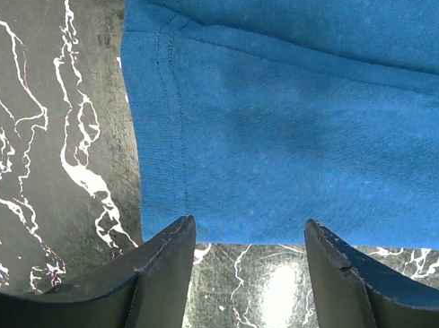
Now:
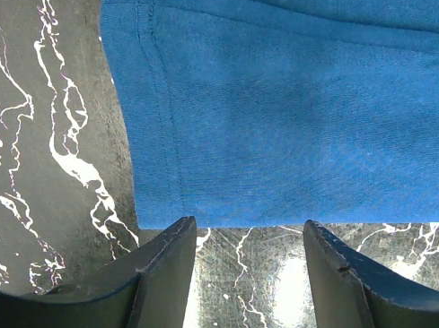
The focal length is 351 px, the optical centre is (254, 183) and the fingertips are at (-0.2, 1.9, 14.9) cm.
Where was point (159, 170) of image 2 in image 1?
[166, 186]
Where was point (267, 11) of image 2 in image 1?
[280, 46]
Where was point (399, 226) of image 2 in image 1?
[391, 250]
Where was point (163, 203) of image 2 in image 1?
[168, 218]
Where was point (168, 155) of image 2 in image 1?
[175, 172]
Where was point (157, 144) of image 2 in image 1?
[166, 161]
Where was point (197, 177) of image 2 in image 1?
[202, 195]
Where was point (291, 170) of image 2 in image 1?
[292, 193]
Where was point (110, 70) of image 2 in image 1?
[126, 90]
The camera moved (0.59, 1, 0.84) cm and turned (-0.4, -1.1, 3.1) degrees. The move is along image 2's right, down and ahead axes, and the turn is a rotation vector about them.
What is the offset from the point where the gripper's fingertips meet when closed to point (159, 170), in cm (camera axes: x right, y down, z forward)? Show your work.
Same point in image 1: (166, 186)
Lens distortion: small
With the camera's turn undone = (166, 186) rotated by (0.4, 1.1, -3.1) degrees = (173, 188)
Parallax in y = 188 - 170 = 18 px
Pixels from centre = 188 - 183 = 5 px
Depth = (focal length · move down - pixels from centre · move ahead) / parallax = (351 · 1 - 5 · 0.84) / 18 = (351 - 4.2) / 18 = 346.8 / 18 = 19.3 cm
Right of the camera = (x - centre x) · depth / focal length = (159 - 254) · 19.3 / 351 = -5.2 cm
Down from the camera = (y - centre y) · depth / focal length = (170 - 183) · 19.3 / 351 = -0.7 cm
From the fingertips = (right, down, depth) - fingertips = (-5.2, -0.7, 19.3) - (-0.2, 1.9, 14.9) = (-5.0, -2.6, 4.4) cm
Between the fingers? no
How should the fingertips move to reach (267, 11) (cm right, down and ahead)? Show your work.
Same point in image 1: (280, 46)
Lens distortion: small
With the camera's turn undone = (280, 46) rotated by (0.4, 1.1, -3.1) degrees = (279, 42)
Parallax in y = 42 - 11 = 31 px
Pixels from centre = 42 - 183 = -141 px
Depth = (focal length · move down - pixels from centre · move ahead) / parallax = (351 · 1 - (-141) · 0.84) / 31 = (351 - (-118.44)) / 31 = 469.44 / 31 = 15.1 cm
Right of the camera = (x - centre x) · depth / focal length = (267 - 254) · 15.1 / 351 = 0.6 cm
Down from the camera = (y - centre y) · depth / focal length = (11 - 183) · 15.1 / 351 = -7.4 cm
From the fingertips = (right, down, depth) - fingertips = (0.6, -7.4, 15.1) - (-0.2, 1.9, 14.9) = (0.8, -9.3, 0.2) cm
Between the fingers? no
